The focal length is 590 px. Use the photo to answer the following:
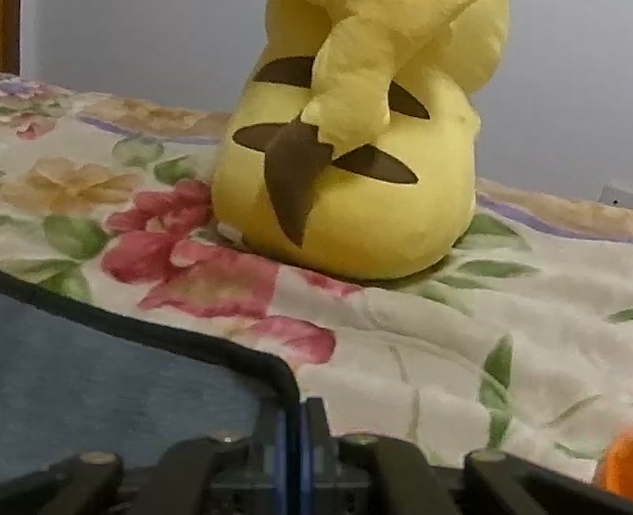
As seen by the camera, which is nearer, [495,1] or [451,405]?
[451,405]

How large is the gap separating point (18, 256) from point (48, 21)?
152.6 centimetres

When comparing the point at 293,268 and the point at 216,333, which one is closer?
the point at 216,333

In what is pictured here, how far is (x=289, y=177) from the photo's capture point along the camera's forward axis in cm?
43.9

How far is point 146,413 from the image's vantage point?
0.535ft

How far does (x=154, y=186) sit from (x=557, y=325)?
0.428m

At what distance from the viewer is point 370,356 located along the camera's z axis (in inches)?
16.30

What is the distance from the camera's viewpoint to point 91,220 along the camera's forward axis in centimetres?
51.7

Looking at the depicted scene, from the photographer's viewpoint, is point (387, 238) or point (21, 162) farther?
point (21, 162)

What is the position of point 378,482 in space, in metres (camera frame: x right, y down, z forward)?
(0.010, 0.035, 0.086)

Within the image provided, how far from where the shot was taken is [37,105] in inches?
29.85

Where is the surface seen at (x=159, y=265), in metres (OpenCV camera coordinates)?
(-0.128, 0.006, 0.467)

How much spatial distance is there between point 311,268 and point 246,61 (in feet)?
3.852

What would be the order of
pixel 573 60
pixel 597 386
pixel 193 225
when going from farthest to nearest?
pixel 573 60
pixel 193 225
pixel 597 386

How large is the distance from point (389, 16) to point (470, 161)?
18.5 centimetres

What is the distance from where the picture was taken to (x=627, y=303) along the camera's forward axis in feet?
1.719

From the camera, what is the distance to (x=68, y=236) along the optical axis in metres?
0.488

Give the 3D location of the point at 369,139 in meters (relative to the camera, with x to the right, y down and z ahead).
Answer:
(0.039, -0.087, 0.428)

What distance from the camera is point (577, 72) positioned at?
50.37 inches

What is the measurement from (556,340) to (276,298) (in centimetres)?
23.5

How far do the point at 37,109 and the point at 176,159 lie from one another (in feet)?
0.858

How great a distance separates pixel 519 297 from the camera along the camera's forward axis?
19.87 inches

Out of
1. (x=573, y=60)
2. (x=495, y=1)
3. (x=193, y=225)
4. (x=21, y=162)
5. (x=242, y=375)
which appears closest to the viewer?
(x=242, y=375)
